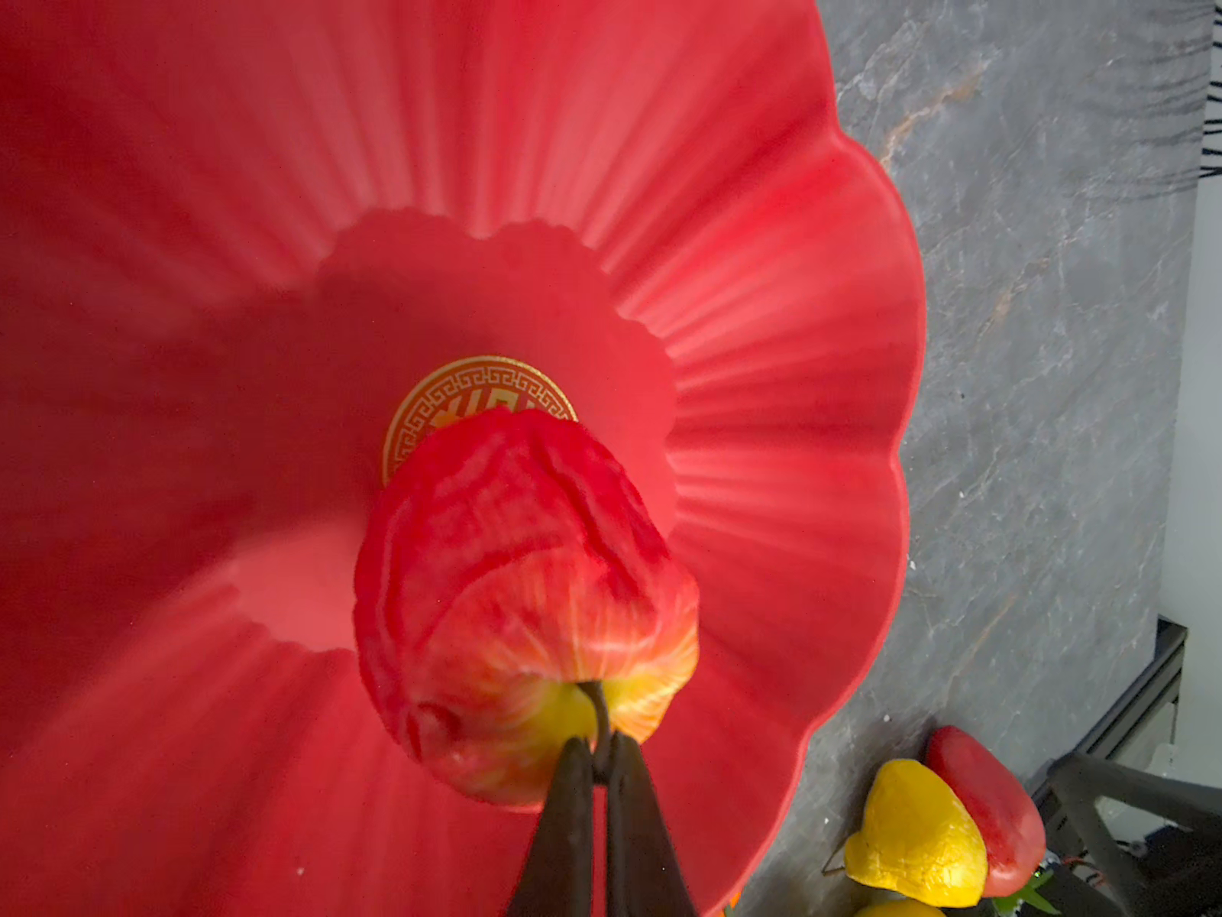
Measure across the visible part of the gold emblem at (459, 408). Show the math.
Real size ≈ 4.8 cm
Edge pixels: (386, 434), (549, 378)
Apparent size = √((549 - 386)² + (434 - 378)²) = 172 px
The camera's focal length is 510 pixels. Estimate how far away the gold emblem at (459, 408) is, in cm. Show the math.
Distance = focal length × real size / apparent size = 510 × 4.8 / 172 = 14.2 cm
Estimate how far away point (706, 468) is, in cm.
17.9
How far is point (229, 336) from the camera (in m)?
0.12
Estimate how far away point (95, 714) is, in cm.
9.9
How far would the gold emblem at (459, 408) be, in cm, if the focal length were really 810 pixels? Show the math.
Distance = focal length × real size / apparent size = 810 × 4.8 / 172 = 22.6 cm
